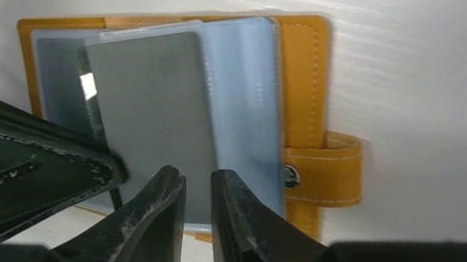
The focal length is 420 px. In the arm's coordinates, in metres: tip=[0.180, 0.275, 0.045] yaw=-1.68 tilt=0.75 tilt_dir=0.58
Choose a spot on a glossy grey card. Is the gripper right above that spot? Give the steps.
Glossy grey card: pixel (147, 99)
Where the gripper would land: (233, 150)
Gap right in the image ~ -0.040 m
Gap up in the image ~ 0.017 m
Image right, in the arm's axes = (cos(yaw), sin(yaw)) = (cos(-1.68), sin(-1.68)) = (-0.109, -0.994)
Image up, in the arm's axes = (-sin(yaw), cos(yaw)) = (0.994, -0.109)
Move = gap right * image right + gap up * image up = -0.040 * (-0.109, -0.994) + 0.017 * (0.994, -0.109) = (0.021, 0.038) m
Goal = tip + move = (0.180, 0.275) + (0.021, 0.038) = (0.201, 0.313) m
Distance to move = sqrt(0.021**2 + 0.038**2) = 0.043 m
Lined up (within 0.02 m)? 0.043 >= 0.02, so no
